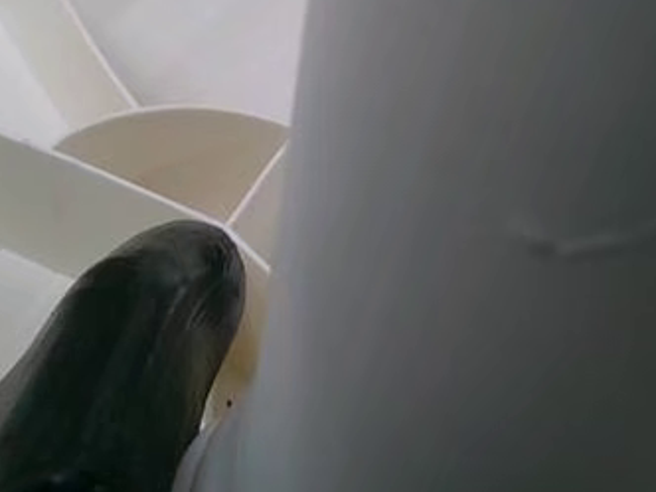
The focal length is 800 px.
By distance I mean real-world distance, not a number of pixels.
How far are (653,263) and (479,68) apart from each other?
0.015m

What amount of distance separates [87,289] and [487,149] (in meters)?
0.042

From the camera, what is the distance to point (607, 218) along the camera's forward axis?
0.152 feet

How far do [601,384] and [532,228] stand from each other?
0.037 ft

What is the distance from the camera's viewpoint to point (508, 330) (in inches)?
2.01

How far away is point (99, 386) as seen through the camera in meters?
0.062

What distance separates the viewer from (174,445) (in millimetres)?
65

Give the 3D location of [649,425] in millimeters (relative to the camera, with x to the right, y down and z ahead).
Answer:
(21, 11, 52)

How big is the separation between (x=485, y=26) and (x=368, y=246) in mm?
17

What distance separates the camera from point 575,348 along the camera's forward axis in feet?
0.165

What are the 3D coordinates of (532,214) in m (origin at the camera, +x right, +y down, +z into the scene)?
(0.012, -0.002, 0.048)

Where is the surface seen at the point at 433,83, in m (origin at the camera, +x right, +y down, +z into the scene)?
(0.007, -0.010, 0.050)

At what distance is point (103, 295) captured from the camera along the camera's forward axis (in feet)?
0.236

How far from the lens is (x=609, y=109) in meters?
0.044

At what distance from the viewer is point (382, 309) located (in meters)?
0.056

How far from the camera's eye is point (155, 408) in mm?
64
